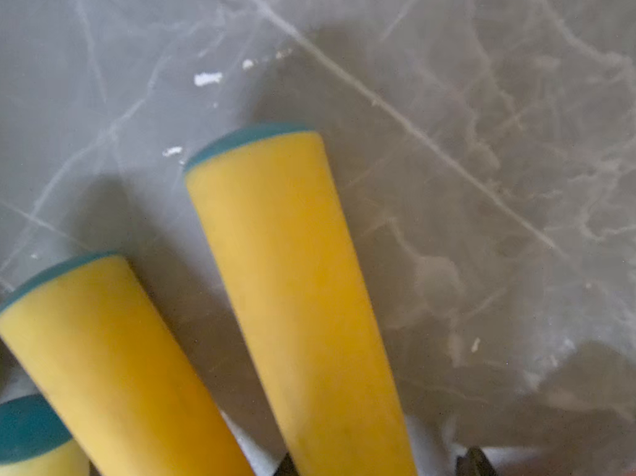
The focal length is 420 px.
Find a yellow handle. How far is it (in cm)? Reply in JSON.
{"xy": [259, 178], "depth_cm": 6.9}
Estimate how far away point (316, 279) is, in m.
0.073
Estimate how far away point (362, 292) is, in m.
0.080
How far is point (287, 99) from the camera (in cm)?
8.8
